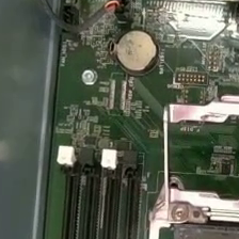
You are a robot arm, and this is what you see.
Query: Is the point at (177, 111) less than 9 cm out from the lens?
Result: no
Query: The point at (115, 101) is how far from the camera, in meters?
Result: 0.220 m
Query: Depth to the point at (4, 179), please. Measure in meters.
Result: 0.184 m
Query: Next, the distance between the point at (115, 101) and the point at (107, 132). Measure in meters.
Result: 0.016 m
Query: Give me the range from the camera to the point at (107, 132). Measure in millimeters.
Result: 219 mm
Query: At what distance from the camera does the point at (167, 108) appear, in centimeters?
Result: 16.3 cm
